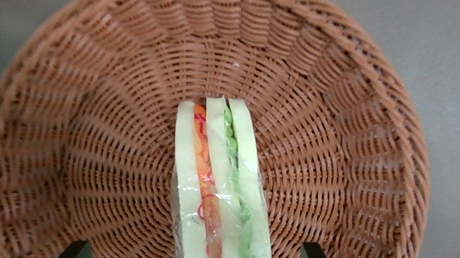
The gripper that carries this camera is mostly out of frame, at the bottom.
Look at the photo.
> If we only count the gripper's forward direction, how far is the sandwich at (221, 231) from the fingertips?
2.6 cm
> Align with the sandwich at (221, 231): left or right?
right
